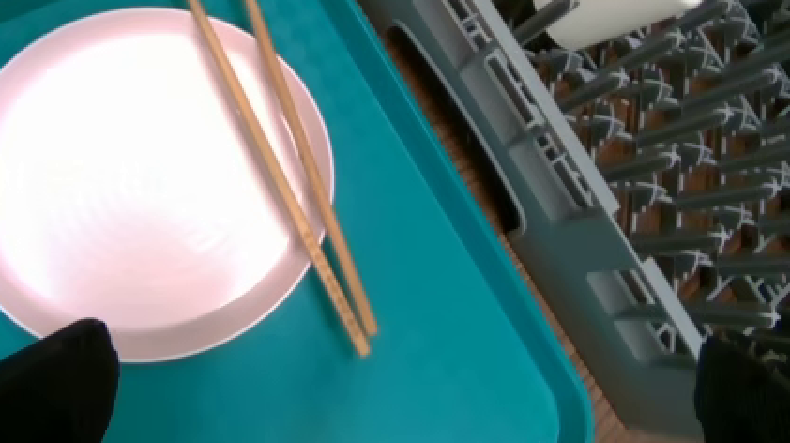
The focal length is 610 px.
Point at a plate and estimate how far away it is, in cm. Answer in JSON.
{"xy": [121, 228], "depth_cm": 32.0}
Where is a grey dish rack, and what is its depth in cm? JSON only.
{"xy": [747, 156], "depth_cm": 43.4}
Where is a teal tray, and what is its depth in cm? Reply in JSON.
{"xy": [464, 400], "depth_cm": 36.3}
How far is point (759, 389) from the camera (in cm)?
7.9
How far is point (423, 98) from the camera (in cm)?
40.0
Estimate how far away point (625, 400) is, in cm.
38.1
